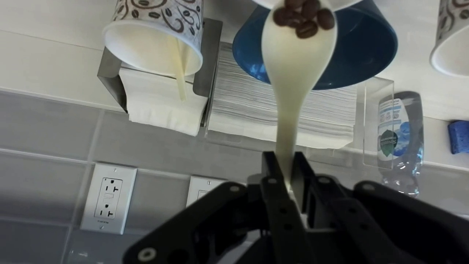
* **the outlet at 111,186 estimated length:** 110 mm
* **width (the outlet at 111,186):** 69 mm
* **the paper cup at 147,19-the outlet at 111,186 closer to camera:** The paper cup
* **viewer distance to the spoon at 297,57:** 160 mm
